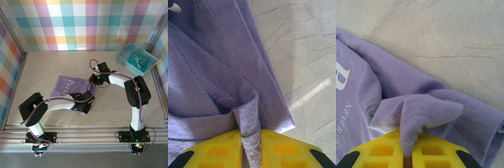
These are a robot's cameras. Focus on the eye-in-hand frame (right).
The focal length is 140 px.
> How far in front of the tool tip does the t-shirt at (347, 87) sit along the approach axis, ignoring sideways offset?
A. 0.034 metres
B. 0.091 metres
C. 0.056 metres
B. 0.091 metres
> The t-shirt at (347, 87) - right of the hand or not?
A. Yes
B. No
B. No
